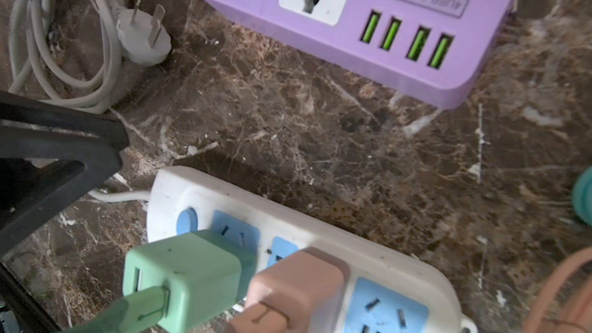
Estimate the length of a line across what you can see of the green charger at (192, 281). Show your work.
Physical size: about 4.1 cm
Endpoints: (169, 238), (212, 317)
Apparent size = sqrt((212 - 169)^2 + (317 - 238)^2) = 90 px
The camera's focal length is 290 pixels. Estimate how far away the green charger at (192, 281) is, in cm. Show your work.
Distance from the camera = focal length * physical size / apparent size = 290 * 4.1 / 90 = 13.2 cm
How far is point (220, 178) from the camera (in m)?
0.198
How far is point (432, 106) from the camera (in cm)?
14.2
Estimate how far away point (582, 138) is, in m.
0.120
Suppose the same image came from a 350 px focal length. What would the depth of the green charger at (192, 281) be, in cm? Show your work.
Distance from the camera = focal length * physical size / apparent size = 350 * 4.1 / 90 = 15.9 cm
